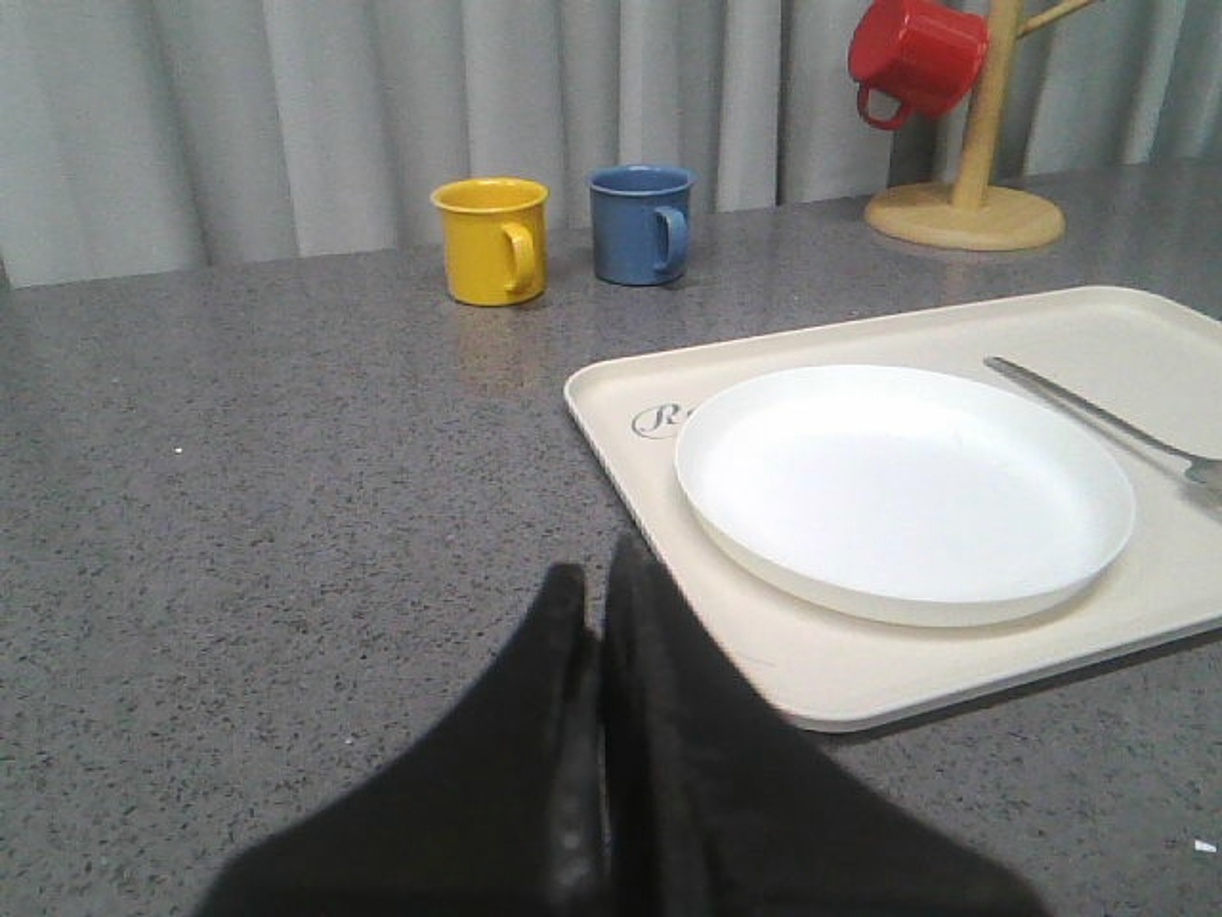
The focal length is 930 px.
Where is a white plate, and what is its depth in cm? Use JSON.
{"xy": [892, 495], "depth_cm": 40.7}
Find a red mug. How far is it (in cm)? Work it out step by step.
Pixel: (919, 48)
Edge pixels: (848, 64), (980, 64)
Span in the image = 980 - 848 = 132 px
True span ≈ 9.1 cm
Depth = focal length * true span / span in the image = 930 * 9.1 / 132 = 64.1 cm
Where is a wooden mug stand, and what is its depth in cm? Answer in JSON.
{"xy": [974, 214], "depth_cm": 74.4}
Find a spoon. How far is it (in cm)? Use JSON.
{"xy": [1033, 381], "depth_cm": 50.5}
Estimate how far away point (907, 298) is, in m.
0.621
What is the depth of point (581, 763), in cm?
7.9
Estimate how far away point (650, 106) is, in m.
0.743
